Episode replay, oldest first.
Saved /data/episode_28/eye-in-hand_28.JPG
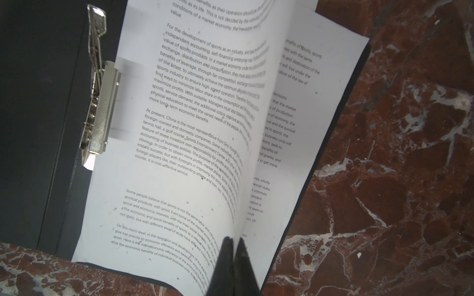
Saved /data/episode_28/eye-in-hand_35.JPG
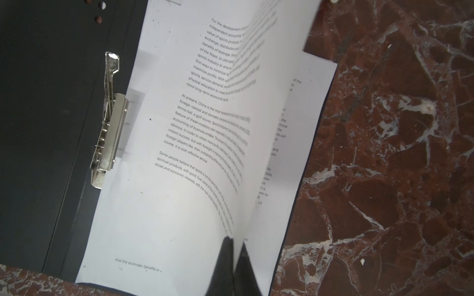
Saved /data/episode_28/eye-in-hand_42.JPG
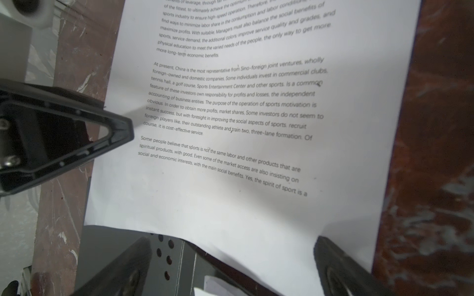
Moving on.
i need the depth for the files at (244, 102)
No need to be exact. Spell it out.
thirteen centimetres
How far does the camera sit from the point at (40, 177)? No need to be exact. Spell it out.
eleven centimetres
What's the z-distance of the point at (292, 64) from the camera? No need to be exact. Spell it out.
eleven centimetres
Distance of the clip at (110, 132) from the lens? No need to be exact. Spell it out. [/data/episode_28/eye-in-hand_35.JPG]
sixteen centimetres
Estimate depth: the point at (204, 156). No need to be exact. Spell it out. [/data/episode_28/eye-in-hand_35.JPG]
nineteen centimetres
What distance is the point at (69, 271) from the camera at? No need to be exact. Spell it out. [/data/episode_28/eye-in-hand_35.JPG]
eighteen centimetres
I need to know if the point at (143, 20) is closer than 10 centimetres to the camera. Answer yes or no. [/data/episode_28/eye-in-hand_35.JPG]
no
